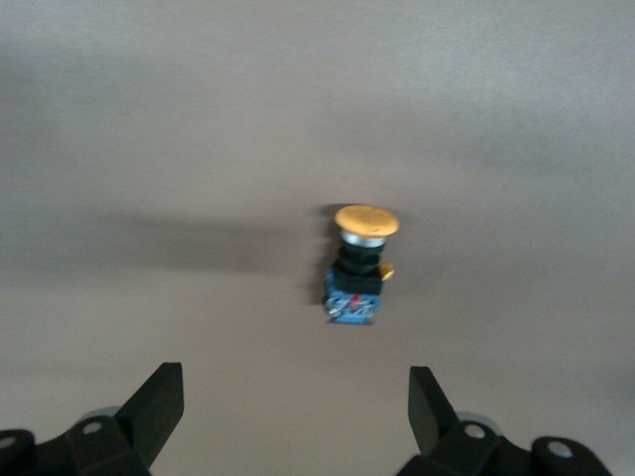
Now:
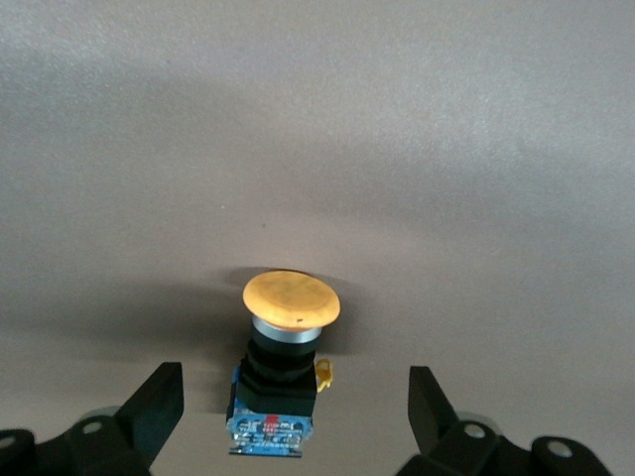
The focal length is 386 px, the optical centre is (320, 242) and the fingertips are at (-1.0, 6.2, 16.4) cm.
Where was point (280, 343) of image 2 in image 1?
[360, 247]
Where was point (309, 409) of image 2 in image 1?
[378, 290]
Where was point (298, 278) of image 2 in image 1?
[368, 209]
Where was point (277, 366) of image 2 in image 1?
[358, 263]
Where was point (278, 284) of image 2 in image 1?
[357, 212]
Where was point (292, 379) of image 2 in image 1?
[367, 271]
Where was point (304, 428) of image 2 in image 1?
[375, 304]
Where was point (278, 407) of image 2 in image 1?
[359, 289]
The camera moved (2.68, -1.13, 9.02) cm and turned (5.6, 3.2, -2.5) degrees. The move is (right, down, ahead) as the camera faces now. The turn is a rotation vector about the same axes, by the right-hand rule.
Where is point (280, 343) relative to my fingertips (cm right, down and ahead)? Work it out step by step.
Match in image 1: (360, 247)
Lens distortion: small
With the camera's turn undone = (360, 247) rotated by (-5.6, -3.2, 2.5) degrees = (337, 286)
Parallax in x = 337 − 280 = 57 px
Pixels from centre = 337 − 320 = 17 px
Depth = (focal length × move right − pixels from centre × move ahead) / parallax = (386 × 2.68 − 17 × 9.02) / 57 = (1034.48 − 153.34) / 57 = 881.14 / 57 = 15.5 cm
Right of the camera = (x − centre x) × depth / focal length = (280 − 320) × 15.5 / 386 = -1.6 cm
Down from the camera = (y − centre y) × depth / focal length = (343 − 242) × 15.5 / 386 = 4.1 cm
From the fingertips = (right, down, depth) − fingertips = (-1.6, 4.1, 15.5) − (-1.0, 6.2, 16.4) = (-0.6, -2.1, -0.9) cm
Between the fingers? no
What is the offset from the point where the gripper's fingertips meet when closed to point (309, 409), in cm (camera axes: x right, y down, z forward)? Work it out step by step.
Match in image 1: (378, 290)
Lens distortion: small
With the camera's turn undone = (378, 290) rotated by (-5.6, -3.2, 2.5) degrees = (354, 331)
Parallax in y = 331 − 409 = -78 px
Pixels from centre = 331 − 242 = 89 px
Depth = (focal length × move down − pixels from centre × move ahead) / parallax = (386 × (-1.13) − 89 × 9.02) / (-78) = (-436.18 − 802.78) / (-78) = -1238.96 / (-78) = 15.9 cm
Right of the camera = (x − centre x) × depth / focal length = (309 − 320) × 15.9 / 386 = -0.5 cm
Down from the camera = (y − centre y) × depth / focal length = (409 − 242) × 15.9 / 386 = 6.9 cm
From the fingertips = (right, down, depth) − fingertips = (-0.5, 6.9, 15.9) − (-1.0, 6.2, 16.4) = (0.5, 0.7, -0.5) cm
Between the fingers? yes
